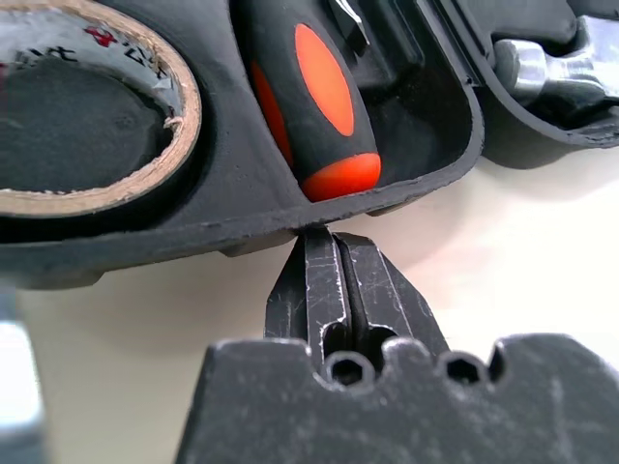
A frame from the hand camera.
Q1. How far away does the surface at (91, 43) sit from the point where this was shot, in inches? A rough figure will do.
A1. I'd estimate 4in.

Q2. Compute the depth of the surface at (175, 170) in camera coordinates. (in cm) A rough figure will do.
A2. About 8cm from the camera.

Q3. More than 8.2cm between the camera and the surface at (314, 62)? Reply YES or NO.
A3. YES

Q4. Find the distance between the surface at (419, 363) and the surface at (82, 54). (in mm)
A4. They're about 102mm apart.

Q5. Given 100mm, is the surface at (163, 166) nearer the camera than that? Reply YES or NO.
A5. YES

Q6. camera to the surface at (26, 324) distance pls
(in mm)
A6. Roughly 105mm from the viewpoint.

